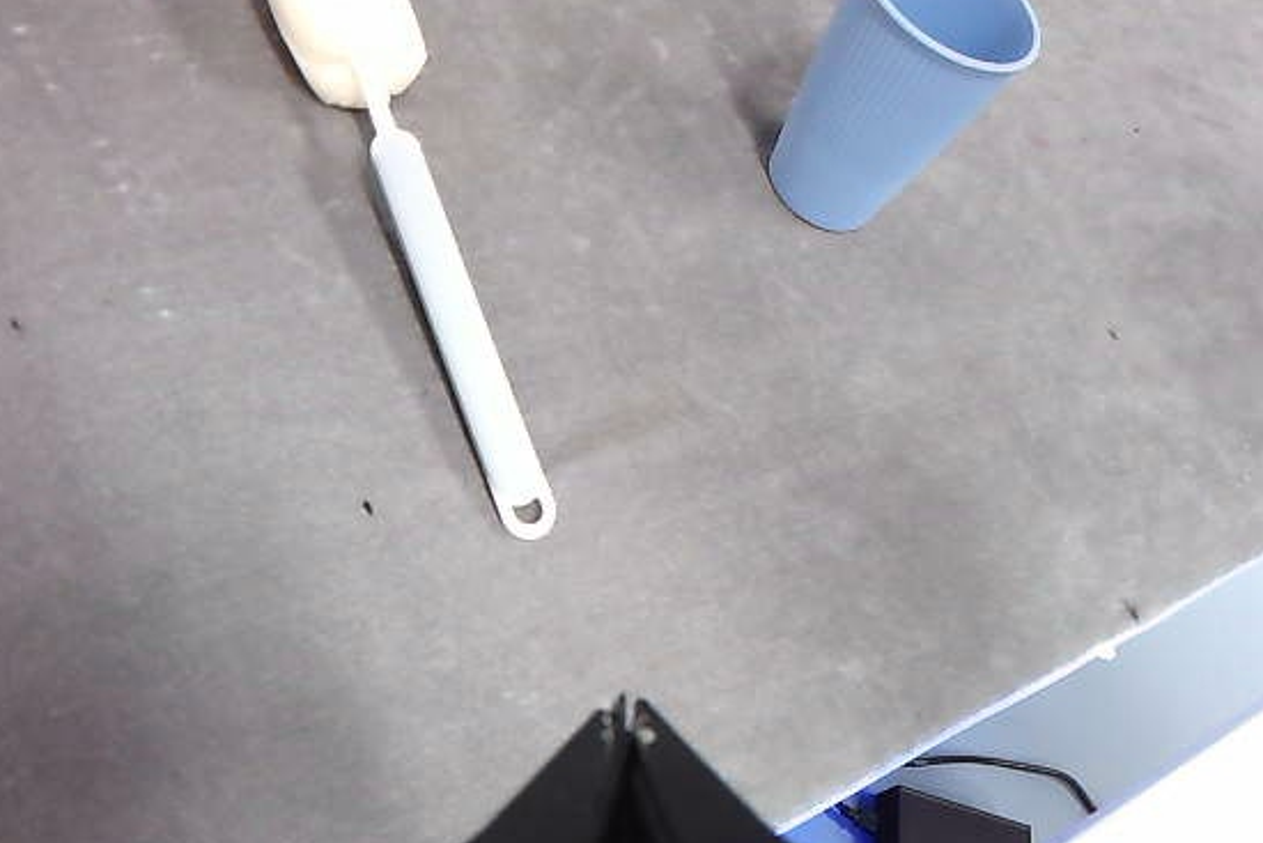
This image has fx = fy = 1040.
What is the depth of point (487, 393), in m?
0.366
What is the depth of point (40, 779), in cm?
27.7
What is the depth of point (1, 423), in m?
0.316
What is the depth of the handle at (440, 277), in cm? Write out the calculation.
Real size ≈ 17.1 cm
Opposite edges: (380, 116), (537, 536)
Size in pixels = √((537 − 380)² + (536 − 116)²) = 448 px
Depth = focal length × real size ÷ size in pixels = 1040 × 17.1 ÷ 448 = 39.7 cm
